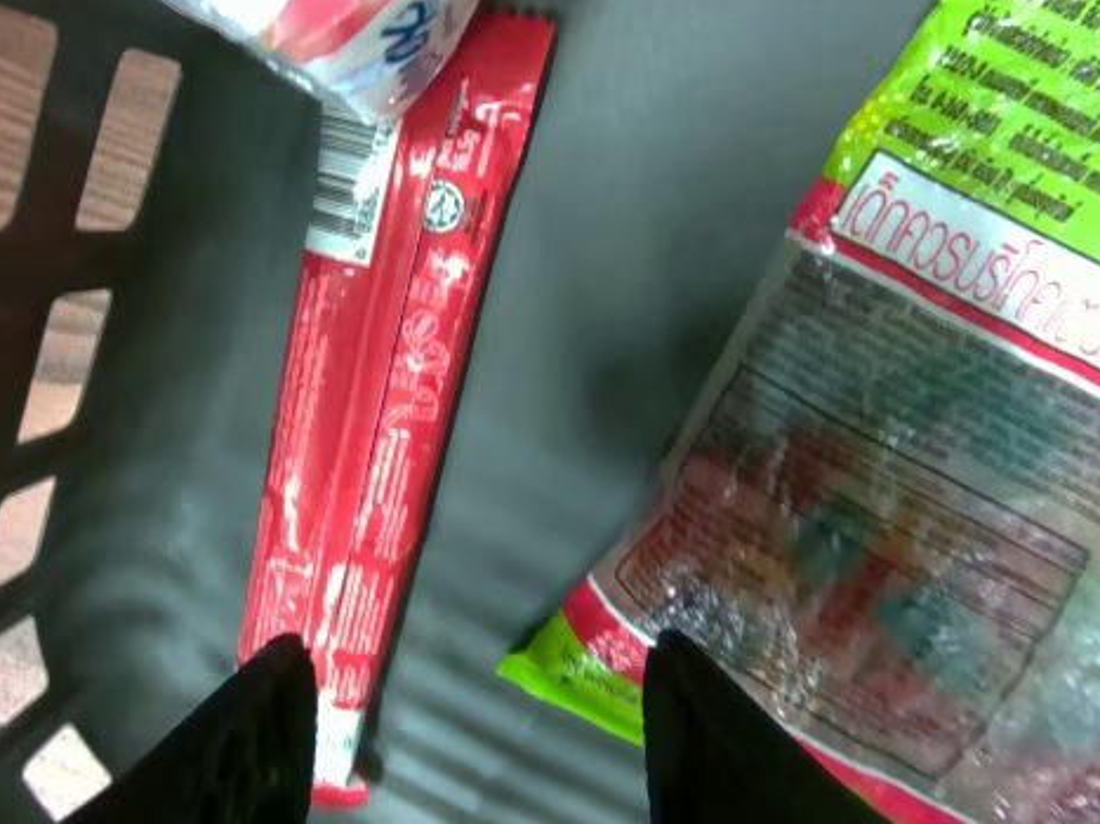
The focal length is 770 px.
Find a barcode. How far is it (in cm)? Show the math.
Location: (359, 144)
Edges: (319, 179), (386, 195)
Apparent size = sqrt((386 - 319)^2 + (195 - 179)^2) = 69 px
True size ≈ 1.1 cm
Distance = focal length * true size / apparent size = 770 * 1.1 / 69 = 12.3 cm
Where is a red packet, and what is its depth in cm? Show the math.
Location: (401, 238)
Edges: (287, 377), (451, 417)
Apparent size = sqrt((451 - 287)^2 + (417 - 377)^2) = 169 px
True size ≈ 2.9 cm
Distance = focal length * true size / apparent size = 770 * 2.9 / 169 = 13.2 cm
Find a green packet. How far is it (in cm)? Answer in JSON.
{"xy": [936, 528], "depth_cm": 11.0}
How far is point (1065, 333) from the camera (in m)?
0.100
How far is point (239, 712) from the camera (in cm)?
7.2
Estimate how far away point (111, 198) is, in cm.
10.7
